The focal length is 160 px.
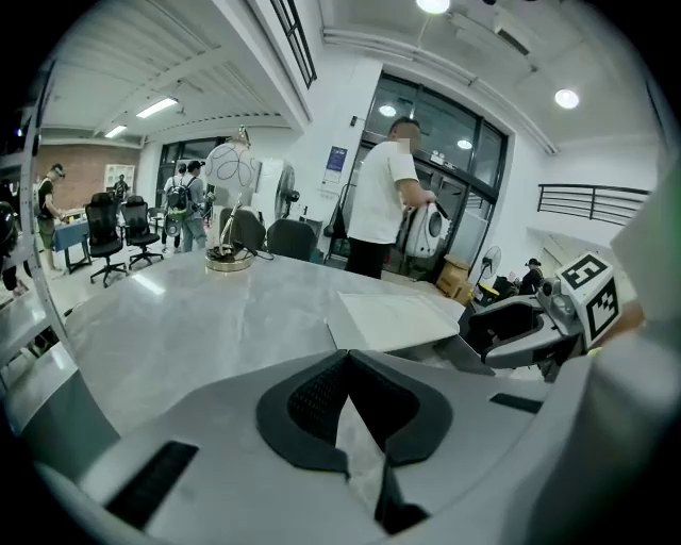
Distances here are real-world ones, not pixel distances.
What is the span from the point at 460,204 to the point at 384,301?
3.989 meters

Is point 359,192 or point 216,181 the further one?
point 359,192

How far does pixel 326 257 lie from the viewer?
3.160 m

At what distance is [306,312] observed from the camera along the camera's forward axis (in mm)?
348

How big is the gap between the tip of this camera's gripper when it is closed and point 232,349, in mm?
213

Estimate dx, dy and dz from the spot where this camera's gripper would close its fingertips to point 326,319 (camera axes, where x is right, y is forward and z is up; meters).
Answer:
(-0.044, 0.232, -0.049)

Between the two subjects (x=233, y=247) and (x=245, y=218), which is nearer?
(x=233, y=247)

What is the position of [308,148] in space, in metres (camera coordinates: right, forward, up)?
(-0.633, 2.471, 2.280)

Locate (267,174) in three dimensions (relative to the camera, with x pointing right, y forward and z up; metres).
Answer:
(-1.280, 2.343, 1.693)

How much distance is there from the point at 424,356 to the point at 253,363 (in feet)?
0.998

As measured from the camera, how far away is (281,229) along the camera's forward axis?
122.0 centimetres

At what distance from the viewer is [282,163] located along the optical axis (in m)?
2.297

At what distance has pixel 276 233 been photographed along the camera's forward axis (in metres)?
1.224

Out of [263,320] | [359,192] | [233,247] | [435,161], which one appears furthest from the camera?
[435,161]

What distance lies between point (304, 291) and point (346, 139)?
318.2 centimetres

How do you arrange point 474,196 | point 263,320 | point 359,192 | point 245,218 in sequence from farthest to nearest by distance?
point 474,196 → point 245,218 → point 359,192 → point 263,320

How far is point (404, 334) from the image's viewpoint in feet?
0.778

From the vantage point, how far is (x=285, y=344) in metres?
0.250

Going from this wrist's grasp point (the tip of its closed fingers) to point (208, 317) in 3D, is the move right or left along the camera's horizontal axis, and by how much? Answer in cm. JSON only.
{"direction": "left", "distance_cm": 25.8}

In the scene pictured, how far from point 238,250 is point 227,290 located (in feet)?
0.729

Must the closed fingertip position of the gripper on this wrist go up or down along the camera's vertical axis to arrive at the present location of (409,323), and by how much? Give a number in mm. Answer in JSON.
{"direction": "down", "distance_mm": 37}

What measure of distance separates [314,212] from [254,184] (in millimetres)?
1174

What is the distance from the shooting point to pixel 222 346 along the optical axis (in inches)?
8.03

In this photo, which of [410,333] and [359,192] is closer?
[410,333]

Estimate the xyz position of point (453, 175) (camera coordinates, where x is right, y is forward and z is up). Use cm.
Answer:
(236.2, 270.7, 209.1)

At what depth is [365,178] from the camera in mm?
816

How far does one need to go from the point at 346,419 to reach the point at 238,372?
15.5 centimetres
